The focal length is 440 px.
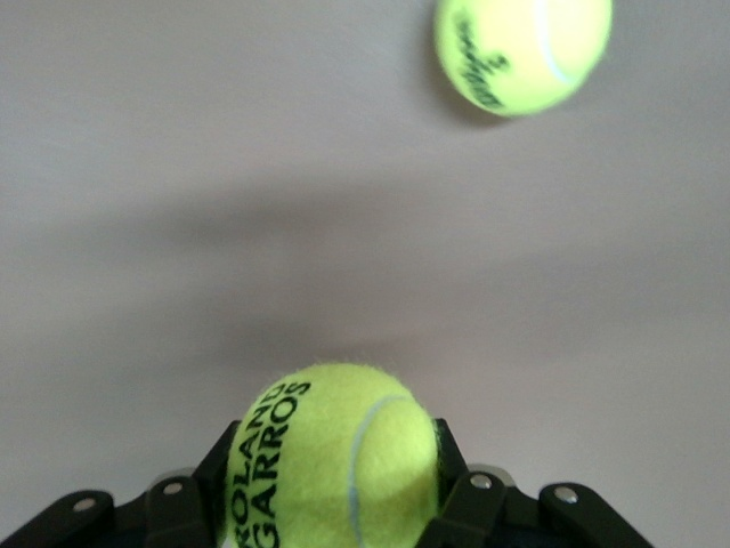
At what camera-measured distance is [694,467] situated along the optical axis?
297 millimetres

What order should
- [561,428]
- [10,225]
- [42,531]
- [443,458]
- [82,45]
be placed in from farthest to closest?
[561,428] > [10,225] > [82,45] > [443,458] > [42,531]

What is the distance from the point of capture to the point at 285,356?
0.878ft

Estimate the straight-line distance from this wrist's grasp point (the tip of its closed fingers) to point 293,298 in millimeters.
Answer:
108

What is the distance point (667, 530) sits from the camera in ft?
1.035

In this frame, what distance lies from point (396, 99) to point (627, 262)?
0.158 meters

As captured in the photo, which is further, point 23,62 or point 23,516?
point 23,516

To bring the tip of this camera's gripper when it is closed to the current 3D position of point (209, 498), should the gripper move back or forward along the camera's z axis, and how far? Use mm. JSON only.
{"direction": "back", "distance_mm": 45}

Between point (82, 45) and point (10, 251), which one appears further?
point (10, 251)

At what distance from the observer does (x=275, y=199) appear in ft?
0.776

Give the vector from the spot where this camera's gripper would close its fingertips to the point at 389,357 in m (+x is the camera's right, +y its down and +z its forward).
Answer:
(0.024, -0.010, 0.103)

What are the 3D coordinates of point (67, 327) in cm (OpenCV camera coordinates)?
(-17.8, 3.0, 26.0)

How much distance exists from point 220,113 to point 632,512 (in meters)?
0.372

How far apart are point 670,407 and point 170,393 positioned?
1.044 ft

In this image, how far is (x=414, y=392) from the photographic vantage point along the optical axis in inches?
10.82

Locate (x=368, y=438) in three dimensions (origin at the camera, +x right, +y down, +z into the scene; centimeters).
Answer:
(0.0, 4.3, 11.5)

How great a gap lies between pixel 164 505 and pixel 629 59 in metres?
0.264

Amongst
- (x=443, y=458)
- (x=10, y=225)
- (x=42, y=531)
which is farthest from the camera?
(x=10, y=225)

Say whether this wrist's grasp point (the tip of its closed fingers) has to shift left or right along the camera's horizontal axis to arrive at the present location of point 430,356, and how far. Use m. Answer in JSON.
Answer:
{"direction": "right", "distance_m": 0.049}

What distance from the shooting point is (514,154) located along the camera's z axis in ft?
0.753

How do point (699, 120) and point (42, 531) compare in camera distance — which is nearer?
point (42, 531)

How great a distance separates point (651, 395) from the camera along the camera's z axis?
0.278 meters

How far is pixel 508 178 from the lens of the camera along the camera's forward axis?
0.233 meters

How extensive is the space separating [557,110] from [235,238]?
0.596 ft

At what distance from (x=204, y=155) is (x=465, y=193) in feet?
0.455

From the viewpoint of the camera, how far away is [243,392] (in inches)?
10.84

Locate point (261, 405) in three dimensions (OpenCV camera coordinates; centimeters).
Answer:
(-3.1, 3.7, 12.7)
